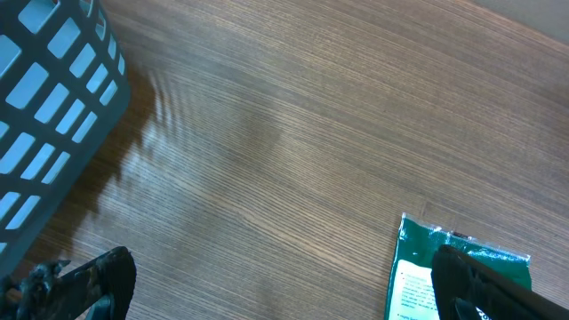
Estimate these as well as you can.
Moving straight along its axis, the tool tip reaches the level of the green packet at (410, 303) after 10.4 cm.
I need to move sideways to line up with the green packet at (410, 303), and the move is 11.3 cm to the right.
In this camera frame, the fingers aim at the green packet at (410, 303) once they move down.
